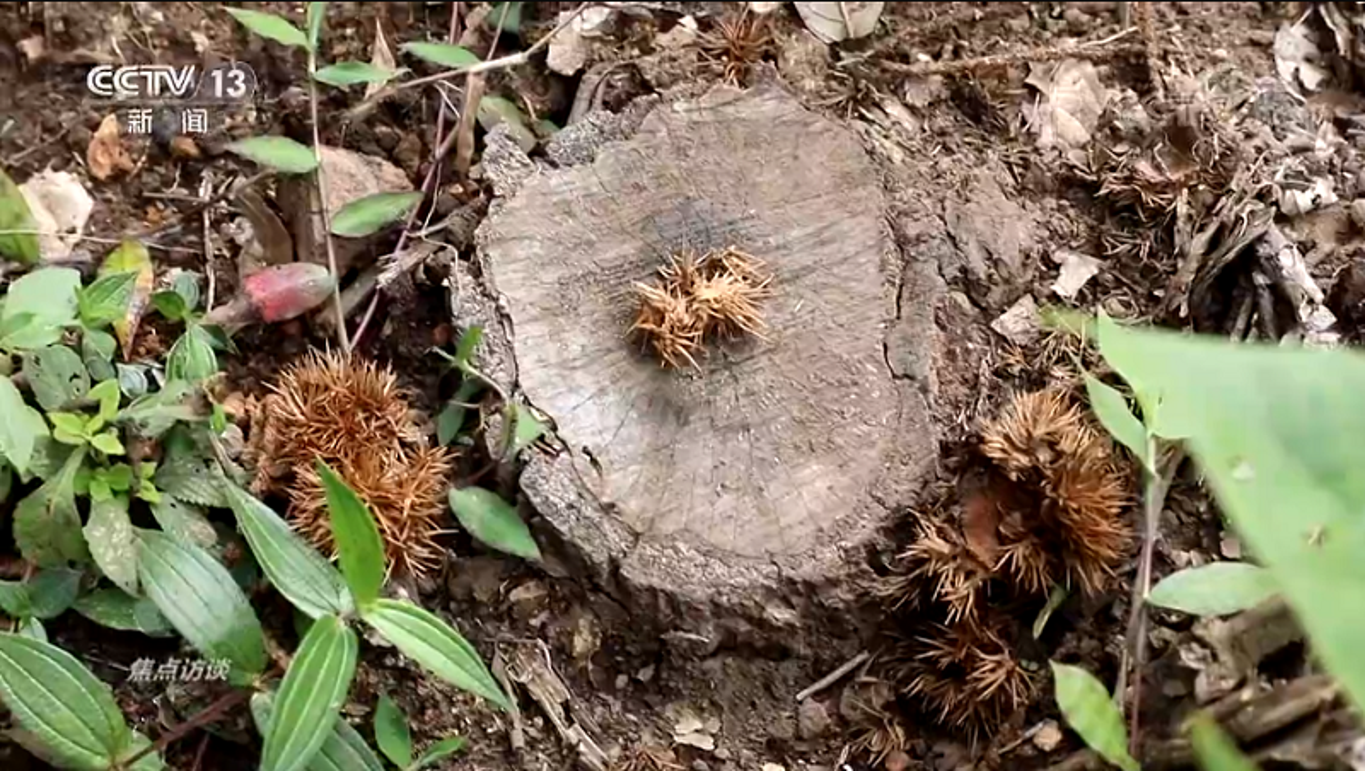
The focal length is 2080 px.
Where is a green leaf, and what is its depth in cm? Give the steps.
Location: (200, 601)
Opposite edges: (140, 533), (263, 669)
Apparent size = sqrt((263 - 140)^2 + (669 - 533)^2) = 183 px
Real size: about 5.7 cm
Depth = focal length * real size / apparent size = 2080 * 5.7 / 183 = 64.8 cm
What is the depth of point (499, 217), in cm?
70.2
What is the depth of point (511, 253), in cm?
69.7
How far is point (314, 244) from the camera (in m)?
0.741
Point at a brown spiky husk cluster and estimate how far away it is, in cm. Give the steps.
Location: (1007, 556)
Opposite edges: (929, 710), (1082, 413)
Apparent size = sqrt((1082 - 929)^2 + (710 - 413)^2) = 334 px
Real size: about 10.5 cm
Depth = focal length * real size / apparent size = 2080 * 10.5 / 334 = 65.4 cm
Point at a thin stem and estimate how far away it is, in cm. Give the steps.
Location: (323, 205)
Opposite edges: (309, 52), (343, 352)
Apparent size = sqrt((343 - 309)^2 + (352 - 52)^2) = 302 px
Real size: about 10.5 cm
Depth = focal length * real size / apparent size = 2080 * 10.5 / 302 = 72.3 cm
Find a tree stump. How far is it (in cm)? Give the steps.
Location: (751, 405)
Opposite edges: (685, 103), (746, 625)
Apparent size = sqrt((746 - 685)^2 + (625 - 103)^2) = 526 px
Real size: about 17.3 cm
Depth = focal length * real size / apparent size = 2080 * 17.3 / 526 = 68.4 cm
